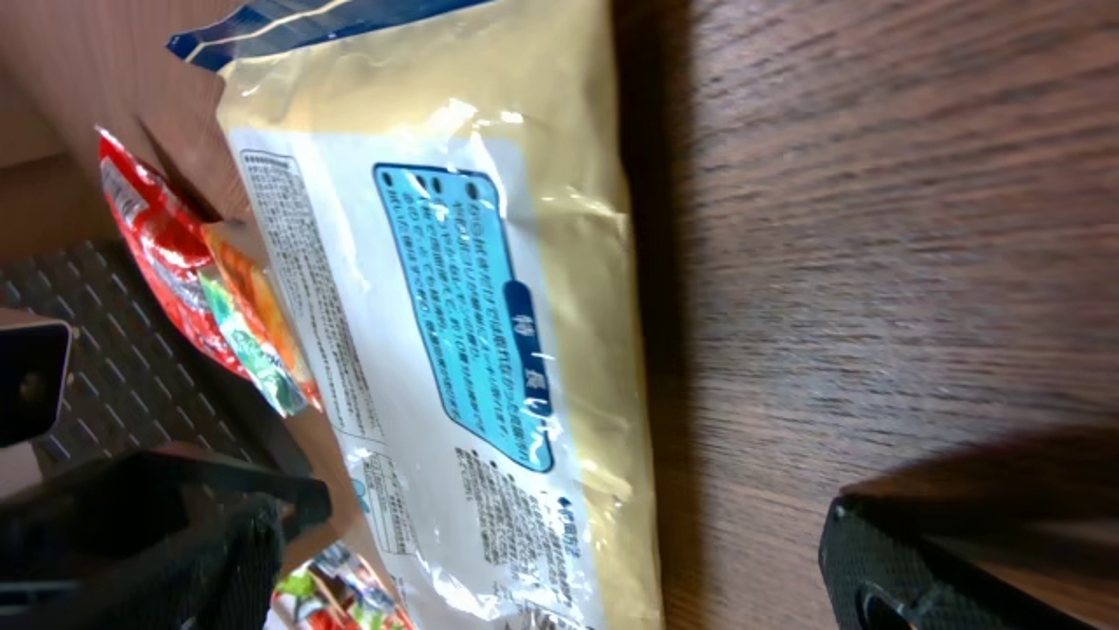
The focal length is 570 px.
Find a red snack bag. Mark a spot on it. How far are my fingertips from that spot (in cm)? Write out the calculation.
Where the fingertips would meet: pixel (552, 522), depth ≈ 9.5 cm
Red snack bag: pixel (161, 226), depth ≈ 30.1 cm
Forward = object depth - fingertip depth = 30.1 - 9.5 = 20.6 cm
Right of the fingertips ≈ -21.0 cm
Down from the fingertips ≈ -8.1 cm
Total distance = √(forward² + right² + down²) = √(20.6² + (-21.0)² + (-8.1)²) = 30.5 cm
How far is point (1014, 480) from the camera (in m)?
0.071
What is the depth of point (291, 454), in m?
0.612
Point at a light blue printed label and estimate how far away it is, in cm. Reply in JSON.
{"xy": [472, 303], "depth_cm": 10.0}
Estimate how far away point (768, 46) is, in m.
0.064
